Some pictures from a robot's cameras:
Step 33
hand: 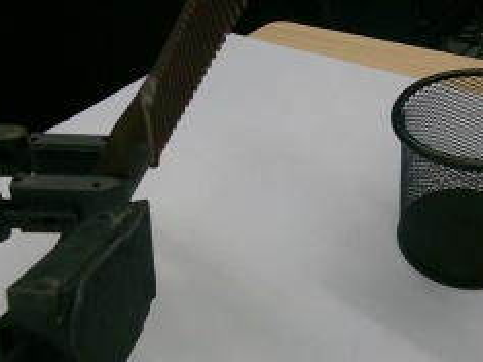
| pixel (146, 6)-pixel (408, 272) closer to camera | pixel (408, 272) |
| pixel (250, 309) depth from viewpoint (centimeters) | 27.7 |
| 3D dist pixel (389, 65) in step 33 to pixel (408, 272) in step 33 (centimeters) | 31.0 |
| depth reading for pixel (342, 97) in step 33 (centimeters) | 43.9 |
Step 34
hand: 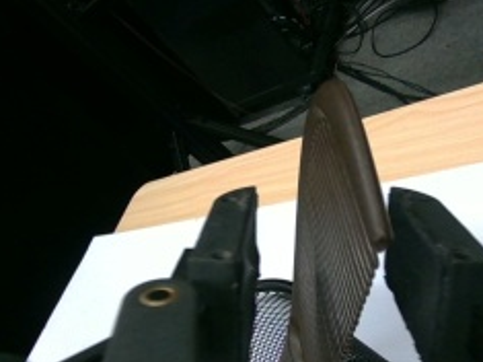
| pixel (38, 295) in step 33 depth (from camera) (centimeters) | 6.3 |
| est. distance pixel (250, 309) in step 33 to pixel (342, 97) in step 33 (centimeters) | 24.8 |
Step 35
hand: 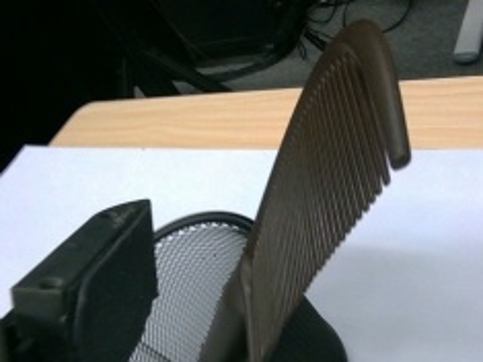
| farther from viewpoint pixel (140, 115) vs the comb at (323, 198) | pixel (140, 115) |
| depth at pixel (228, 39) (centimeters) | 164.7 |
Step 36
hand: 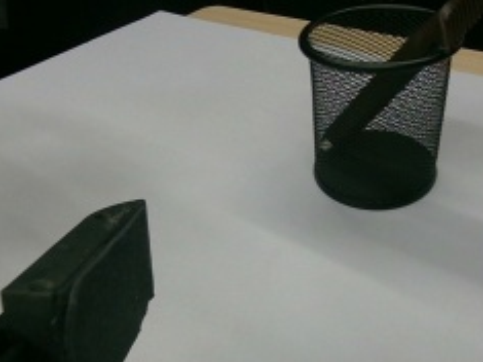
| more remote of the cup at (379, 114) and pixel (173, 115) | pixel (173, 115) |
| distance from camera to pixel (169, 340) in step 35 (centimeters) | 21.9 |
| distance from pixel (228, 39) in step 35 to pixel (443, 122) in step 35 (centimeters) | 141.1 |
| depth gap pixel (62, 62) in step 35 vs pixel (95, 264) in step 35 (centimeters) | 140.4 |
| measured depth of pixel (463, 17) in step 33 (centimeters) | 175.5 |
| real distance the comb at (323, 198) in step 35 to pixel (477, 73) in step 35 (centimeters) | 131.2 |
